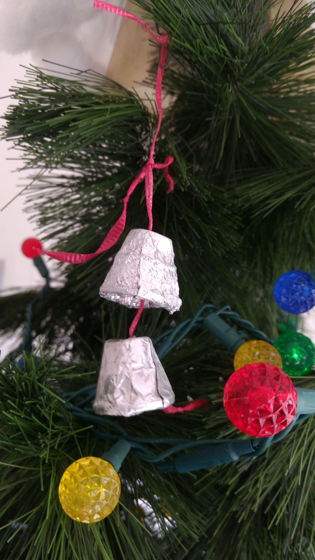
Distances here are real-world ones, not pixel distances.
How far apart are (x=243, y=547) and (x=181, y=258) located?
220 mm

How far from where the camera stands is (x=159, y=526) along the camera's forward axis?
11.4 inches

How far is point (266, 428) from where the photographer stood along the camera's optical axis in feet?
0.77

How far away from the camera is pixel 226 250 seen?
38cm

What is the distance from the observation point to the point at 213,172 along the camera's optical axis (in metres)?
0.40

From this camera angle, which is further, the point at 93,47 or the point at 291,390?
the point at 93,47

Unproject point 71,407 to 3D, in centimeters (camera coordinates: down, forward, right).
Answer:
(9, 29, -6)

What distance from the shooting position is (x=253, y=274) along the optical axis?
417 mm

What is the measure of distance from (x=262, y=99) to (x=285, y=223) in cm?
11

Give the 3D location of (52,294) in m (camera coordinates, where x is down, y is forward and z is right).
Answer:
(0.02, 0.51, -0.13)

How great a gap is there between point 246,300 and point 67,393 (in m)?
0.19

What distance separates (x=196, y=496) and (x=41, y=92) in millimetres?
308

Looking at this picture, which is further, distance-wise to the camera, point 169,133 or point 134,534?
point 169,133

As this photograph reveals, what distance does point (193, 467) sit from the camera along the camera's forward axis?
0.87 feet

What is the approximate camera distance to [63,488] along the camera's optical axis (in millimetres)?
238

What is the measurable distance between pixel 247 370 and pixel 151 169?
0.15 meters

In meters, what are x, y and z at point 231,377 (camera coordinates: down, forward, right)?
(0.06, 0.25, 0.04)

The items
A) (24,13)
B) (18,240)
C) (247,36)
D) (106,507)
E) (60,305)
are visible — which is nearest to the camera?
(106,507)

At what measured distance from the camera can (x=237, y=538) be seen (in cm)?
30

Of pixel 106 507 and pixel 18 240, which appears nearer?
pixel 106 507

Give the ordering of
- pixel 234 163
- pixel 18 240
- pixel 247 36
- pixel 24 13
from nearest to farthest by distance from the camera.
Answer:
pixel 247 36 < pixel 24 13 < pixel 234 163 < pixel 18 240

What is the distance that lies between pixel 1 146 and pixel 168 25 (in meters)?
0.42

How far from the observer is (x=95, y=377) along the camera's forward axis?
373mm
